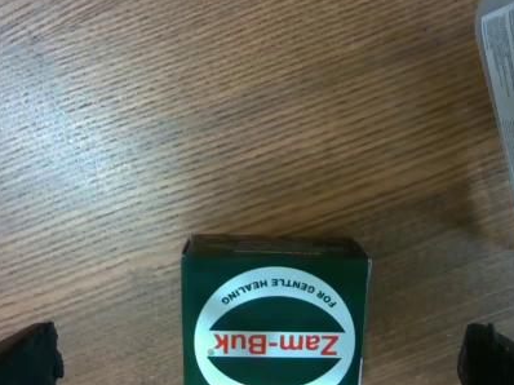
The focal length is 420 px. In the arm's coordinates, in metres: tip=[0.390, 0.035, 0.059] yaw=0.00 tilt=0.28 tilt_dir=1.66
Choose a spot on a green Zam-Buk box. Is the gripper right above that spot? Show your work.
Green Zam-Buk box: pixel (274, 290)
Spot straight below the gripper: (262, 272)
Error right in the picture ≈ 0.004 m
Error up in the picture ≈ -0.006 m
Picture right, in the arm's axes = (cos(yaw), sin(yaw)) = (cos(0.00), sin(0.00)) = (1.000, 0.000)
Picture up, in the arm's axes = (-sin(yaw), cos(yaw)) = (0.000, 1.000)
Move = error right × picture right + error up × picture up = 0.004 × (1.000, 0.000) + (-0.006) × (0.000, 1.000) = (0.004, -0.006) m
Target = tip + move = (0.390, 0.035) + (0.004, -0.006) = (0.394, 0.029) m
Distance to move = √(0.004² + (-0.006)²) = 0.007 m
Lined up (within 0.02 m)? 0.007 < 0.02, so yes
